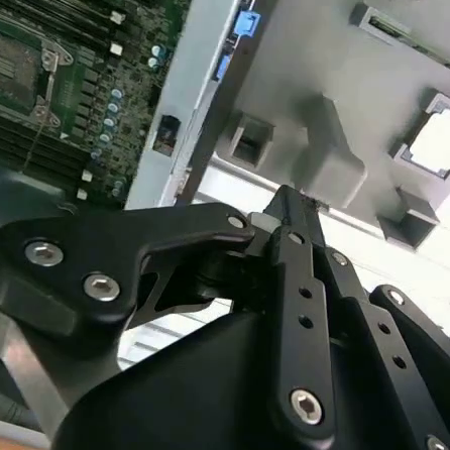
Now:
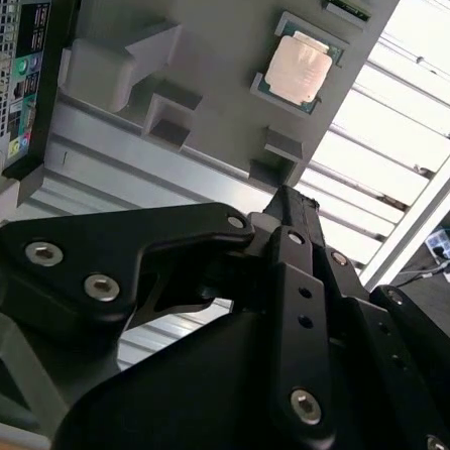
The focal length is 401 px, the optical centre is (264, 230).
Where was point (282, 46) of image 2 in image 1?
[430, 122]
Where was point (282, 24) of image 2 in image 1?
[433, 103]
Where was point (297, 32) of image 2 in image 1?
[445, 110]
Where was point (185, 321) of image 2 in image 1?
hidden
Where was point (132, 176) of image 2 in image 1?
hidden
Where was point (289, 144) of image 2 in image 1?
[424, 206]
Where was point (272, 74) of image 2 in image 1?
[417, 145]
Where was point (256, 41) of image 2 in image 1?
[402, 116]
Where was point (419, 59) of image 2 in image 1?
out of view
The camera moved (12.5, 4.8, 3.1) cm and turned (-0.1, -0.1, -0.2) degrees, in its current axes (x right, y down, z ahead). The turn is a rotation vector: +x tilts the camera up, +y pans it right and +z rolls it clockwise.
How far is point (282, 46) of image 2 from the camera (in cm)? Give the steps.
In image 1: (430, 122)
Lens distortion: small
Without the rotation = (430, 122) rotated by (0.1, 0.1, 0.2) degrees = (431, 122)
Parallax in x = 431 - 282 = 149 px
Pixels from centre = 431 - 264 = 167 px
Depth = (focal length × move right - pixels from centre × move ahead) / parallax = (401 × 12.5 - 167 × 3.1) / 149 = (5012.5 - 517.7) / 149 = 4494.8 / 149 = 30.2 cm
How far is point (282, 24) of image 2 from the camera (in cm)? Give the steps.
In image 1: (433, 103)
Lens distortion: small
Without the rotation = (433, 103) rotated by (0.1, 0.1, 0.2) degrees = (434, 103)
Parallax in x = 434 - 282 = 152 px
Pixels from centre = 434 - 264 = 170 px
Depth = (focal length × move right - pixels from centre × move ahead) / parallax = (401 × 12.5 - 170 × 3.1) / 152 = (5012.5 - 527) / 152 = 4485.5 / 152 = 29.5 cm
